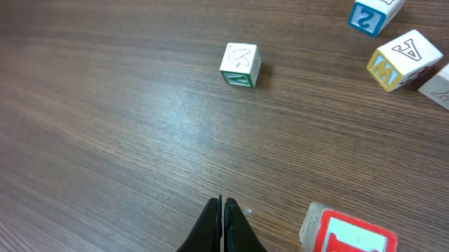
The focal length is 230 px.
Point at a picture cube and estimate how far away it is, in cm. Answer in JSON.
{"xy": [242, 60], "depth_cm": 20.9}
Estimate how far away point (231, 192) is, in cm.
20.7
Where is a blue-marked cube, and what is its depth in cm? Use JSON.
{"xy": [373, 13], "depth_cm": 19.2}
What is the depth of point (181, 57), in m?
0.269
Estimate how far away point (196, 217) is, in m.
0.208
